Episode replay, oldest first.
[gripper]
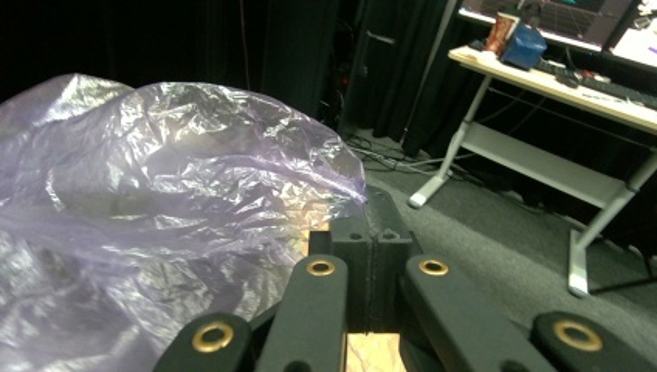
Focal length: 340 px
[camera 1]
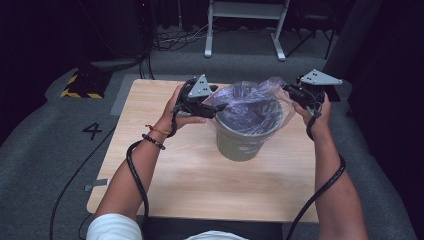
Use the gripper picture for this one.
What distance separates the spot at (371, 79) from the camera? Approx. 6.7 feet
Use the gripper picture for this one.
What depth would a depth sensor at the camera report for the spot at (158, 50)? Approx. 4.7 feet
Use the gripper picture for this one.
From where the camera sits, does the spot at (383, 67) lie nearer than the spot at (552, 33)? Nope
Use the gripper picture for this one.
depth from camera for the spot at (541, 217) Approx. 6.0 feet
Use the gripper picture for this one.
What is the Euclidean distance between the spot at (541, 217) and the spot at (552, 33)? Approx. 3.1 feet
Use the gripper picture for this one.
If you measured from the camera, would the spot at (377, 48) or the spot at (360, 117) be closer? The spot at (377, 48)
